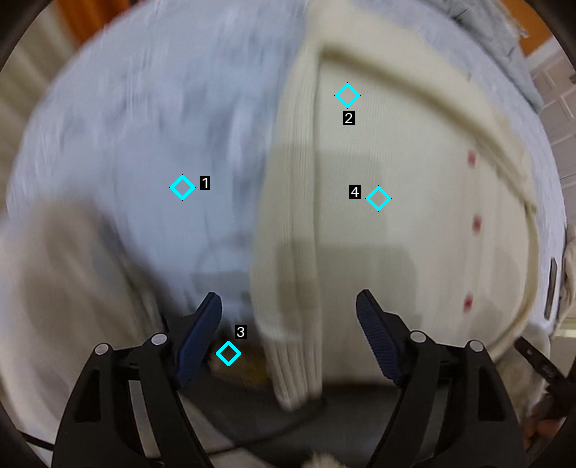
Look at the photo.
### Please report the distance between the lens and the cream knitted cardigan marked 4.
About 0.166 m

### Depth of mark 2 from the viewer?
About 0.174 m

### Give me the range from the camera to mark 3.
About 0.140 m

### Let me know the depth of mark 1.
About 0.147 m

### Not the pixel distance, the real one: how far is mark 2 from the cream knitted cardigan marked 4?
About 0.104 m

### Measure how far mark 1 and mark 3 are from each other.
About 0.126 m

